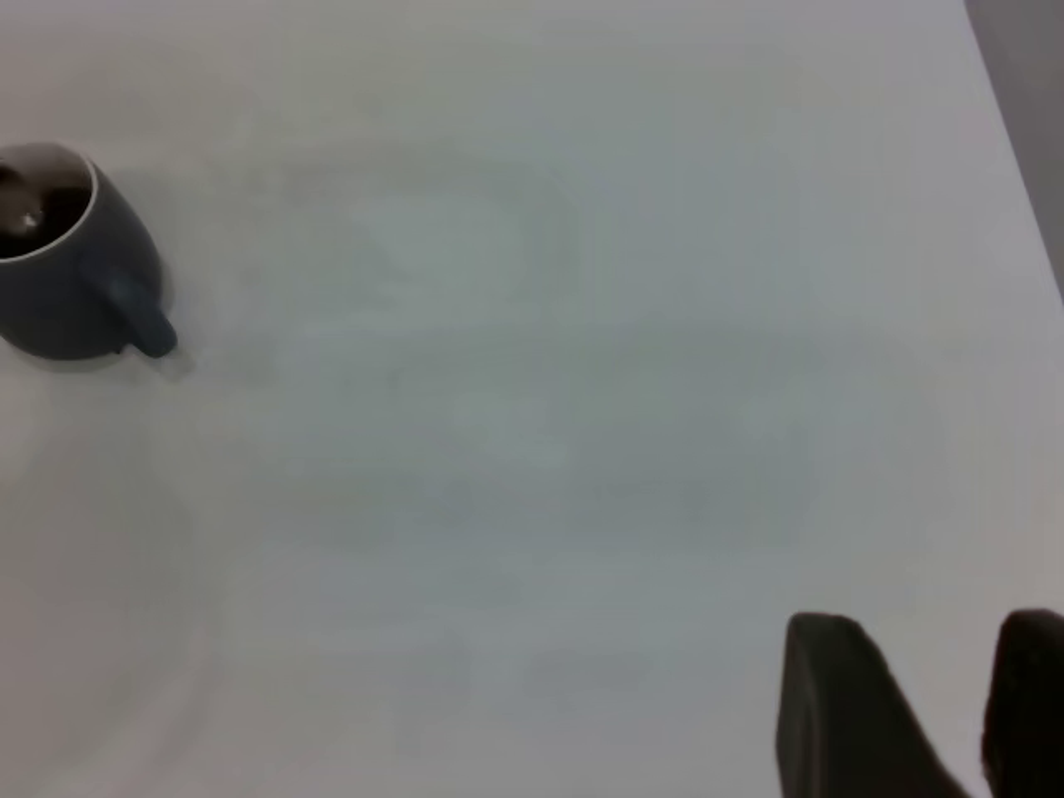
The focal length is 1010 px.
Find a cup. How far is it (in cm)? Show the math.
Location: (75, 268)
Edge pixels: (88, 160), (88, 358)
Size in pixels = 358 − 160 = 198 px
Physical size ≈ 10.5 cm
Depth = focal length × physical size ÷ size in pixels = 1010 × 10.5 ÷ 198 = 53.6 cm
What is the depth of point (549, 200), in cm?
61.9
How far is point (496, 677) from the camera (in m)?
0.47
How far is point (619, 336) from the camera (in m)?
0.57
